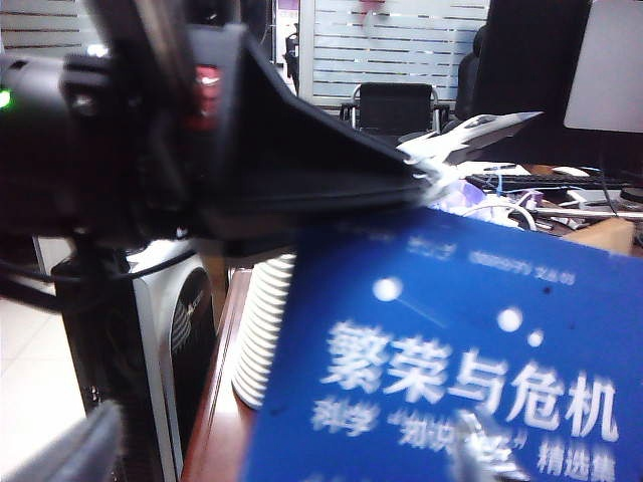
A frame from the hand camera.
Along the gripper's pointing direction, the blue cover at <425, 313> lies ahead of the fingertips by 2.3 inches.
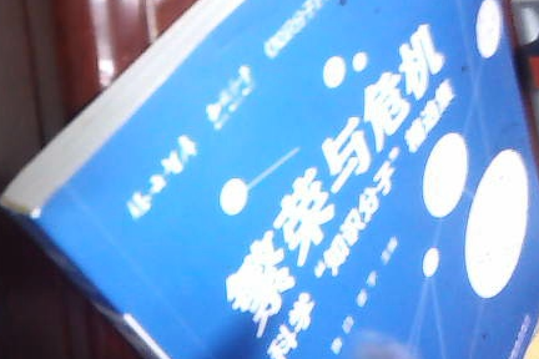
Along the gripper's pointing direction, the book at <303, 181> lies ahead of the fingertips by 1.9 inches.
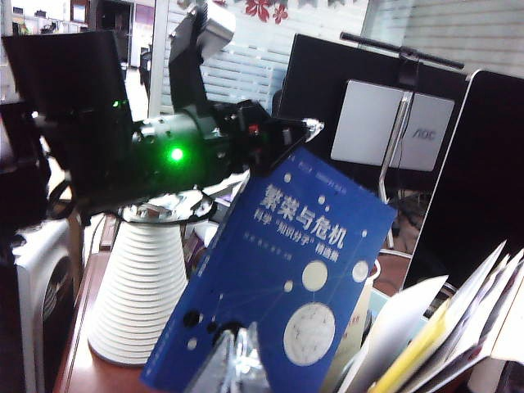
Along the gripper's pointing direction, the blue cover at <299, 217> lies ahead of the fingertips by 8.2 inches.
